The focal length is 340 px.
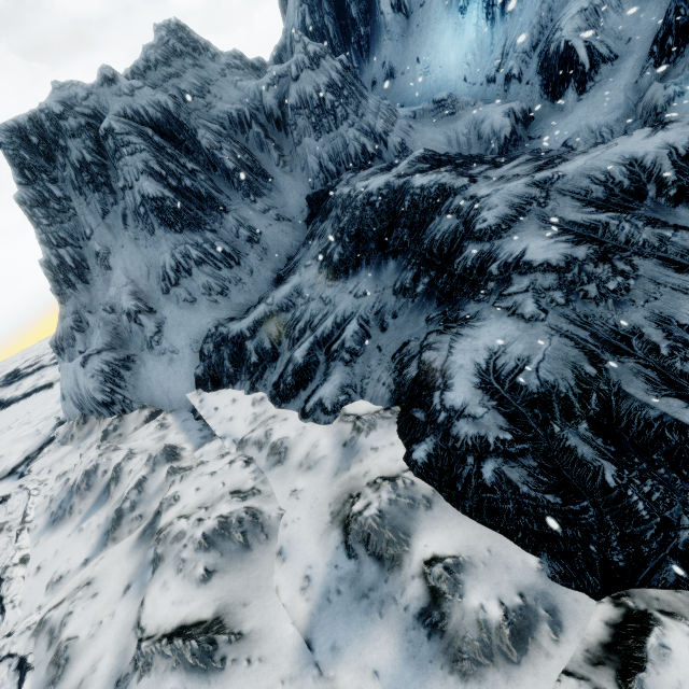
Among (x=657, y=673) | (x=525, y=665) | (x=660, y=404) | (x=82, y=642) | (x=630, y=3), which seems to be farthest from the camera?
(x=630, y=3)

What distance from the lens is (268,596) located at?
5668 mm

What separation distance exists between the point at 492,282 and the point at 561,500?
12.6 feet

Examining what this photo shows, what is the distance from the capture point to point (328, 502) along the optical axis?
21.0 feet

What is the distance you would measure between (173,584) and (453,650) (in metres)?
4.80

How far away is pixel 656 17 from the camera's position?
1217 cm

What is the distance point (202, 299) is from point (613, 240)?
43.1 feet

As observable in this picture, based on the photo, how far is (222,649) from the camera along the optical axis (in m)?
5.05

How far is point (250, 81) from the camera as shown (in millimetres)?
18406

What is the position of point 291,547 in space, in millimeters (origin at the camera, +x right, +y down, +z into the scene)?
(-952, 3626, 6156)

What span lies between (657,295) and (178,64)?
881 inches

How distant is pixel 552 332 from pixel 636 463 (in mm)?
2040

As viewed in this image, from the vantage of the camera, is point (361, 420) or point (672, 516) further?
point (361, 420)

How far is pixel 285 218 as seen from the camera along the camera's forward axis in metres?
15.8

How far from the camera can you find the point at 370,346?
27.8 feet

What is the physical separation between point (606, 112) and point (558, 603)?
15.4 m

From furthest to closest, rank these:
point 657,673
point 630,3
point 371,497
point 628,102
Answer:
point 630,3 > point 628,102 > point 371,497 > point 657,673

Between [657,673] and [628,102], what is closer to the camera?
[657,673]

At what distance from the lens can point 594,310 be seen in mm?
5332

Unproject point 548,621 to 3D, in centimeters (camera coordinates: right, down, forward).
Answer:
(245, 332, 413)

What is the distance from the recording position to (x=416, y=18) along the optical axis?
2142 cm

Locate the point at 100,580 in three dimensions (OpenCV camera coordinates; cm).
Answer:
(-510, 495, 721)

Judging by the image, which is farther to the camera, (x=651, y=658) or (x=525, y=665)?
(x=525, y=665)
